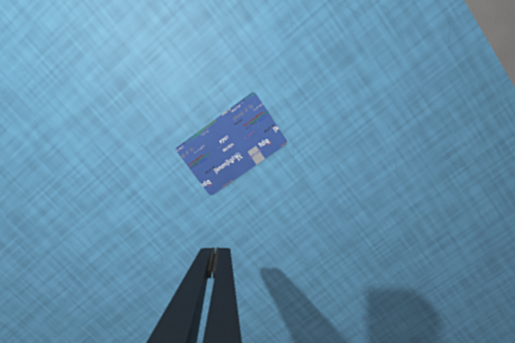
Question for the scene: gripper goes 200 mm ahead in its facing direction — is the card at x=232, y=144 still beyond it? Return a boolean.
false
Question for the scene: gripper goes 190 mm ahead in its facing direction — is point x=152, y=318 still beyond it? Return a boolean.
false
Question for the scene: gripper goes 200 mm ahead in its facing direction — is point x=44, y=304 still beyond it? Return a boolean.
false
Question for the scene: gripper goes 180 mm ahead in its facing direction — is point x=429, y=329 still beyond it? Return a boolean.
false
